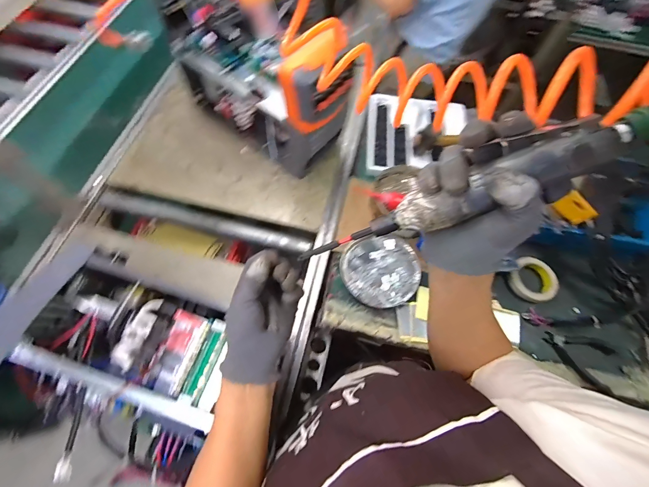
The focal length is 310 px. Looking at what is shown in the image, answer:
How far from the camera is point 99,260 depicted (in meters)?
0.537

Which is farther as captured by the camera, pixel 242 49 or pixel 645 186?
pixel 645 186

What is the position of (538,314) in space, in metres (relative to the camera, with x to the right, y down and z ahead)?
(0.525, 0.173, 0.752)

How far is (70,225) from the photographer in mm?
778

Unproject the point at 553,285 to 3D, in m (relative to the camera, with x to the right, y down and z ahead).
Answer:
(0.576, 0.106, 0.774)

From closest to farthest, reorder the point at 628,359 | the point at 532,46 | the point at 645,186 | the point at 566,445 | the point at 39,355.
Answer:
the point at 566,445 < the point at 39,355 < the point at 628,359 < the point at 645,186 < the point at 532,46

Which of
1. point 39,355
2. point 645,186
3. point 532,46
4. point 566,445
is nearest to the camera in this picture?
point 566,445

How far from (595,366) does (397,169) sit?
67.8 centimetres

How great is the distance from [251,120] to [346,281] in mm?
498

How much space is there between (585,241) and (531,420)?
0.730m

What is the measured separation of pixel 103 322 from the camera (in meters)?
0.528

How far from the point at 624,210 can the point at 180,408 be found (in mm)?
1140

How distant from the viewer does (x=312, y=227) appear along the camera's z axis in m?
0.851

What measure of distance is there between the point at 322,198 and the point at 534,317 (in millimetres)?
613

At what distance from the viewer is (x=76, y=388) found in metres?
0.490

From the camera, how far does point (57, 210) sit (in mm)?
765

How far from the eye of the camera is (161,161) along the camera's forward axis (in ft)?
2.760

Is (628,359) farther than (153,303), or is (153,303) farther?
(628,359)

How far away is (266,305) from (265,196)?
22.13 inches

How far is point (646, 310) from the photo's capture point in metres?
0.733

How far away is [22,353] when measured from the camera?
467 millimetres

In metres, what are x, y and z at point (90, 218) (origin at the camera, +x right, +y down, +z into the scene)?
(-0.623, -0.065, 0.817)

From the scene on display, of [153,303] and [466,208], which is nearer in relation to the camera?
[466,208]
